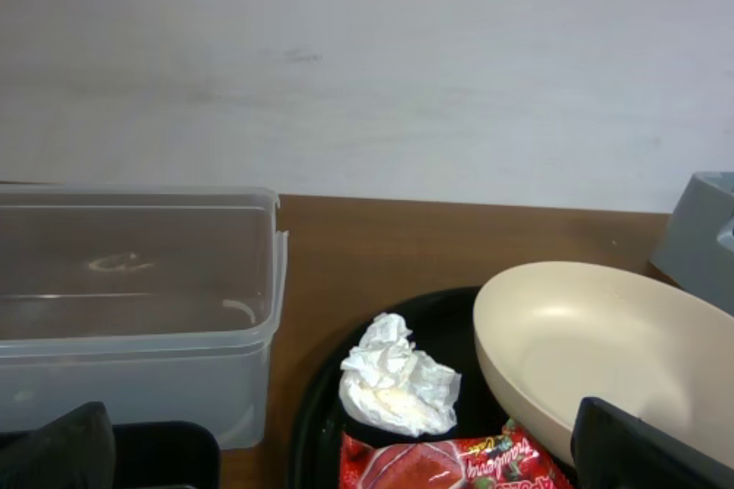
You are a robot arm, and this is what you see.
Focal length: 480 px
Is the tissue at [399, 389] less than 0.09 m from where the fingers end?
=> no
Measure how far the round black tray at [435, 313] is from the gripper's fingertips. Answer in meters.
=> 0.322
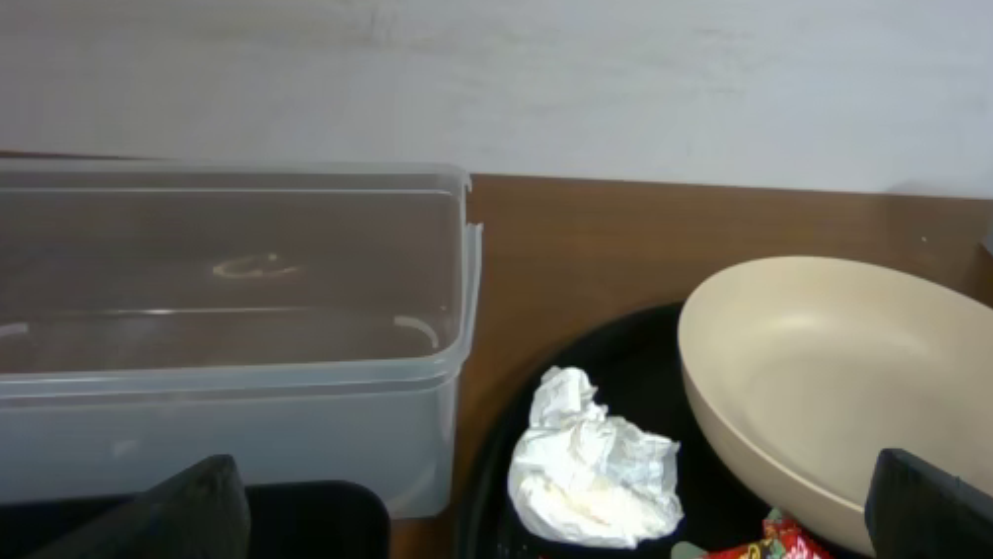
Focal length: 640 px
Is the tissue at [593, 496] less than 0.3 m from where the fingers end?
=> yes
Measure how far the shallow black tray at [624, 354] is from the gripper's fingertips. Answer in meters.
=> 0.295
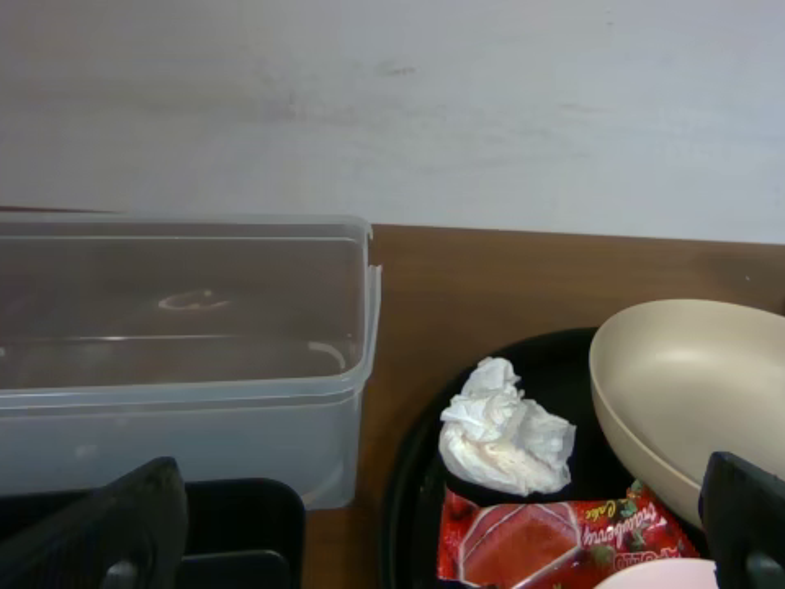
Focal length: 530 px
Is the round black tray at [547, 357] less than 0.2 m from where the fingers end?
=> no
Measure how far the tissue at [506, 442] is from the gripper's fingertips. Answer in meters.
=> 0.209
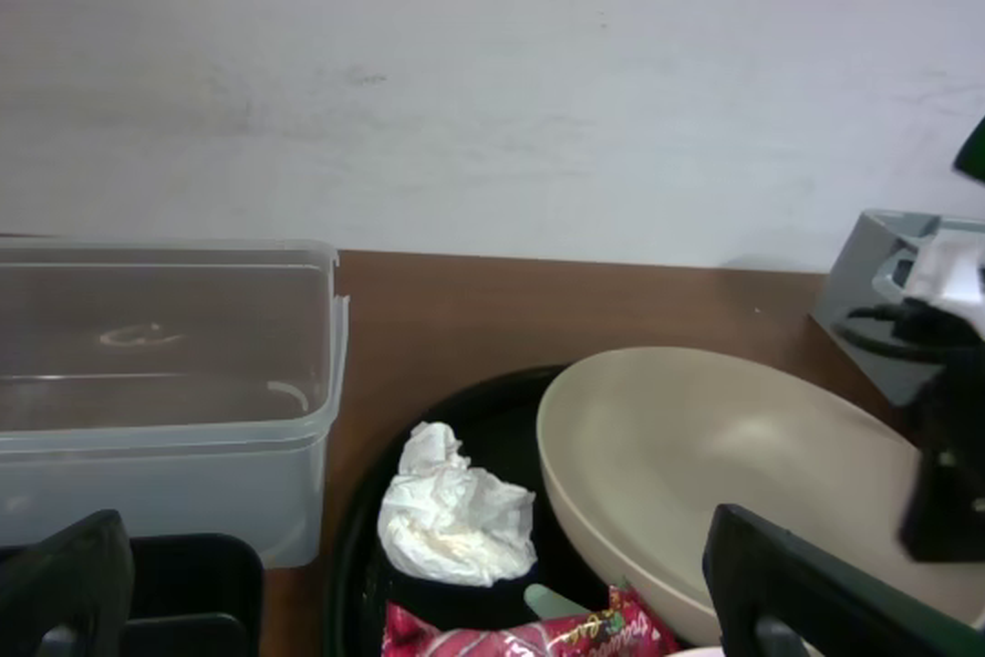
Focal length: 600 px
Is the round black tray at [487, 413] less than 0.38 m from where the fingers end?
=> yes
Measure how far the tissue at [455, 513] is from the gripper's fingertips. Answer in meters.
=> 0.202
